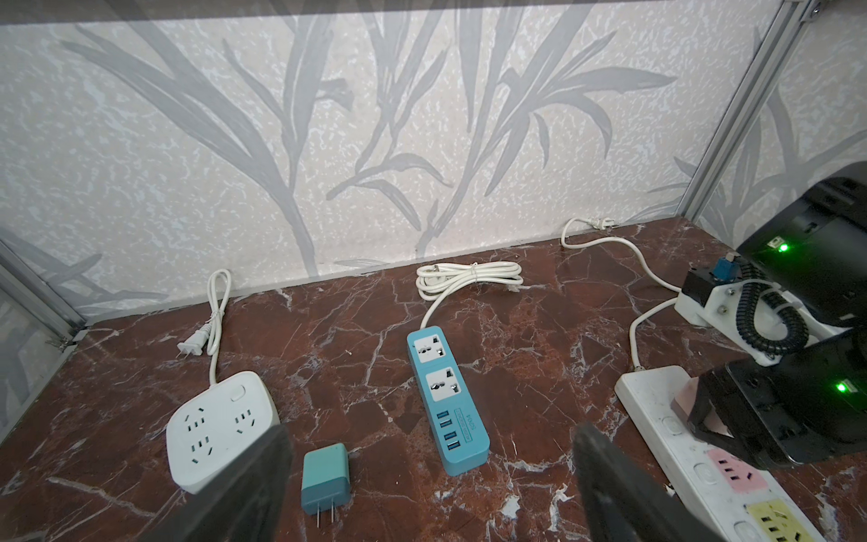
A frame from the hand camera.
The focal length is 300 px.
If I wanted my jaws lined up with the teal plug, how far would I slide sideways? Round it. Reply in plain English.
Roughly 0.10 m left for the teal plug.
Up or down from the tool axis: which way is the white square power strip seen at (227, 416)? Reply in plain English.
Move down.
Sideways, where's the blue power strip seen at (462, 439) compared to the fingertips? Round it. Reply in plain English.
Just about 0.03 m right.
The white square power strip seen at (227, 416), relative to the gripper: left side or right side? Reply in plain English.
Going by the photo, left.
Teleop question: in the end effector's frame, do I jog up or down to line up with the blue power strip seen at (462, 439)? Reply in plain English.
The gripper should go down.
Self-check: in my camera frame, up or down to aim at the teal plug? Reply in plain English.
Move down in the image.
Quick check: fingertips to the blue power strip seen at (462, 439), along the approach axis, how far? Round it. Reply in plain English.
Estimated 0.14 m.
